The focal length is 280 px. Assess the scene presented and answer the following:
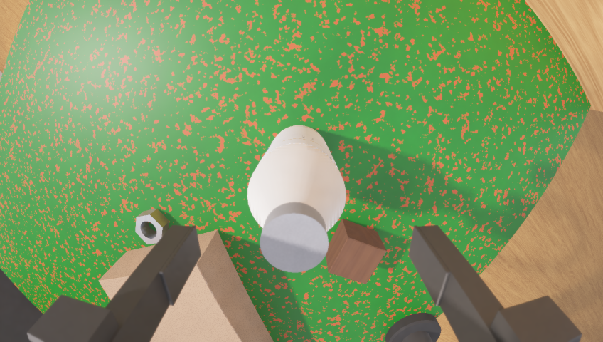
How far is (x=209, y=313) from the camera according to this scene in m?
0.274

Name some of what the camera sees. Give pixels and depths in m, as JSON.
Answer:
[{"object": "nut", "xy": [146, 228], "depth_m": 0.324}, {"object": "box", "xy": [201, 299], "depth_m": 0.269}, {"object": "cube", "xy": [354, 251], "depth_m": 0.286}, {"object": "bottle", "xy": [296, 181], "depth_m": 0.147}]

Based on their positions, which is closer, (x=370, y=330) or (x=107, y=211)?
(x=107, y=211)

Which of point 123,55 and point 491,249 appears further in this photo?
point 491,249

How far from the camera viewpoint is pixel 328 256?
31.5 centimetres

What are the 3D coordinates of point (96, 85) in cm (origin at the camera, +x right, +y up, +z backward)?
(-26.1, 10.8, -28.4)

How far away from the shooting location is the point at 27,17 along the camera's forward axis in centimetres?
24.9

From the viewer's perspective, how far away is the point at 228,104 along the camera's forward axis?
0.963 ft

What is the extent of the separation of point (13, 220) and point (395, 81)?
2.250 feet

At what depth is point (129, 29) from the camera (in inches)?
10.53

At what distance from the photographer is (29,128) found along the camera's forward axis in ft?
0.971

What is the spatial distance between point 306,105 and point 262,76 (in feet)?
0.184

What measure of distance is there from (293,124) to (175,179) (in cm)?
15.4

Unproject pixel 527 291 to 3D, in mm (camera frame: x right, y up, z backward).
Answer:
(1255, -666, -1128)

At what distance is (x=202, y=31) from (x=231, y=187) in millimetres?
179

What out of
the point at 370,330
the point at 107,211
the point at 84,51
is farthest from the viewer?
the point at 370,330

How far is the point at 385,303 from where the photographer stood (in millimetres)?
363

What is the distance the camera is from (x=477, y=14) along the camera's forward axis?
0.261 metres
